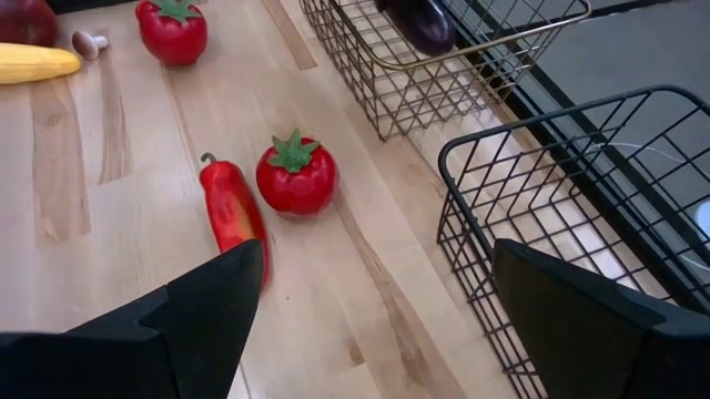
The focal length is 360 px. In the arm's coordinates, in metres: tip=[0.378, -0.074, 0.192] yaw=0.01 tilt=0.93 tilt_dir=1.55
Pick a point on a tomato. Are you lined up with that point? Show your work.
Tomato: at (296, 175)
Going straight down, the gripper lands at: (357, 359)
Gap right in the image ≈ -0.050 m
Gap up in the image ≈ 0.124 m
Image right, in the arm's axes = (cos(yaw), sin(yaw)) = (cos(0.01), sin(0.01)) = (1.000, 0.010)
Image up, in the arm's axes = (-sin(yaw), cos(yaw)) = (-0.010, 1.000)
Move = gap right × image right + gap up × image up = -0.050 × (1.000, 0.010) + 0.124 × (-0.010, 1.000) = (-0.051, 0.123) m
Target = tip + move = (0.378, -0.074) + (-0.051, 0.123) = (0.327, 0.049) m
Distance to move = √((-0.051)² + 0.123²) = 0.133 m
Lined up (within 0.02 m)? 0.133 ≥ 0.02, so no
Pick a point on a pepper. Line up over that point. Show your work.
Pepper: at (233, 216)
Going straight down, the gripper lands at: (357, 359)
Gap right in the image ≈ -0.102 m
Gap up in the image ≈ 0.101 m
Image right, in the arm's axes = (cos(yaw), sin(yaw)) = (cos(0.01), sin(0.01)) = (1.000, 0.010)
Image up, in the arm's axes = (-sin(yaw), cos(yaw)) = (-0.010, 1.000)
Move = gap right × image right + gap up × image up = -0.102 × (1.000, 0.010) + 0.101 × (-0.010, 1.000) = (-0.103, 0.100) m
Target = tip + move = (0.378, -0.074) + (-0.103, 0.100) = (0.275, 0.026) m
Distance to move = √((-0.103)² + 0.100²) = 0.144 m
Lined up before moving (within 0.02 m)? 0.144 ≥ 0.02, so no
